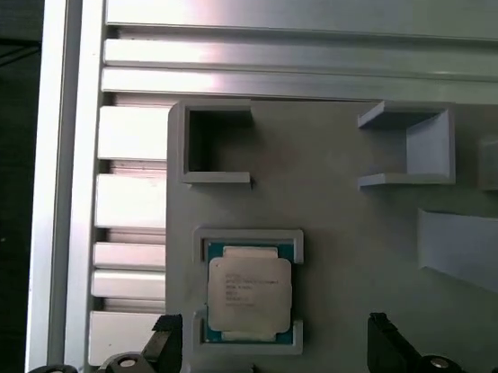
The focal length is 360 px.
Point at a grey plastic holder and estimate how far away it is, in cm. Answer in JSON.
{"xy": [205, 122], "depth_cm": 18.7}
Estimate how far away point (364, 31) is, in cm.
20.9
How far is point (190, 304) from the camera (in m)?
0.197
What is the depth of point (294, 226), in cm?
19.9
